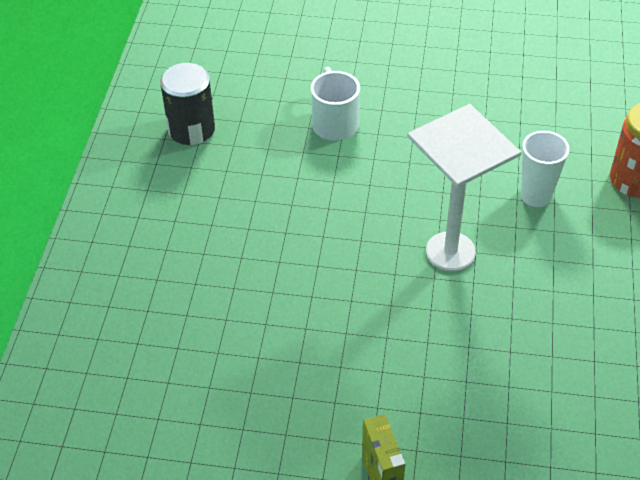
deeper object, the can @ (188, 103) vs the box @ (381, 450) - the can
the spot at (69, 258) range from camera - 1.59 m
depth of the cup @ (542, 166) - 1.56 m
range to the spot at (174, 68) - 1.68 m
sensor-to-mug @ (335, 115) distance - 1.69 m
